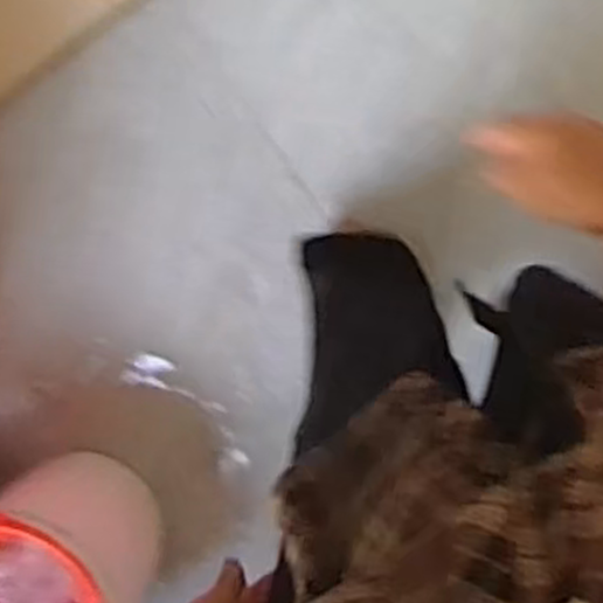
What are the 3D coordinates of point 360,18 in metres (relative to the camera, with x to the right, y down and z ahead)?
(0.081, -0.391, 1.250)

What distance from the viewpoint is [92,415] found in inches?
55.71

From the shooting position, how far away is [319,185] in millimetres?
1307

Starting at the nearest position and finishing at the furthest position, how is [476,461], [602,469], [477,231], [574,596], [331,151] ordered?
[574,596]
[602,469]
[476,461]
[477,231]
[331,151]

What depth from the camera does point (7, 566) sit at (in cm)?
128.9

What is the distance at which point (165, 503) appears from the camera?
1415 mm

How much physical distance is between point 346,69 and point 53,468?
27.62 inches

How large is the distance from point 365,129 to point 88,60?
0.402 m

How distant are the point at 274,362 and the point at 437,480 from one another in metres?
0.920

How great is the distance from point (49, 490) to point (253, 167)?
0.522 meters

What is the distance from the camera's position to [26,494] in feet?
4.376

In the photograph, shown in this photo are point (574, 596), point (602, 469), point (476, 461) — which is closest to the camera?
point (574, 596)

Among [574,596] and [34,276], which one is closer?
[574,596]

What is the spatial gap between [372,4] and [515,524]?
3.389 feet

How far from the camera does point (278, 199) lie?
132.7cm

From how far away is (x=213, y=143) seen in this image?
1329 millimetres

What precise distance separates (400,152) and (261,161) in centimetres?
20.2

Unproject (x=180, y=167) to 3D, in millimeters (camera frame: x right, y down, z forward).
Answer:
(-172, -193, 1338)

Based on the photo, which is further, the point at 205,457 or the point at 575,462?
the point at 205,457

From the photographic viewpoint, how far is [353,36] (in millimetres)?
1259

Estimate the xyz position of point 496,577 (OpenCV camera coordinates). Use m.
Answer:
(0.064, 0.088, 0.313)

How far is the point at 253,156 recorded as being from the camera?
52.19 inches

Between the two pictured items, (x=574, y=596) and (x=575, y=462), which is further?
(x=575, y=462)
